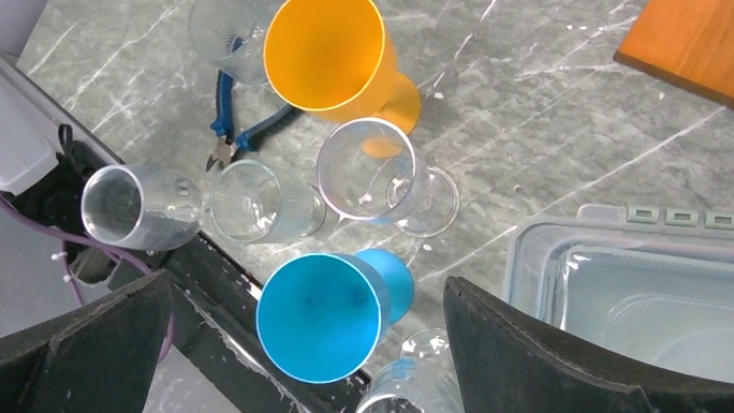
The lateral offset of the orange cup at column 335, row 76 from the gripper fingertips is 15 millimeters to the right.
The lateral offset of the blue cup at column 335, row 296 from the gripper fingertips is 16 millimeters to the right.
The distance between the lens and the blue cup at column 335, row 296 is 389 millimeters.
